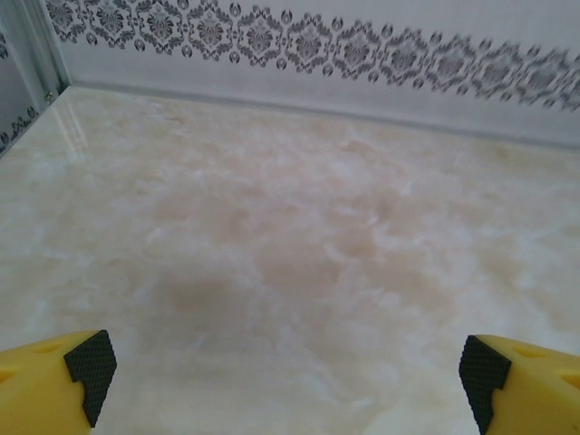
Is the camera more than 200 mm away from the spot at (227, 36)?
yes
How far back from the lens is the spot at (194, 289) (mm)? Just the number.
278
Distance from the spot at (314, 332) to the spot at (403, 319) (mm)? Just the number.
74
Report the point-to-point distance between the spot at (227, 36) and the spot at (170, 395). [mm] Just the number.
393
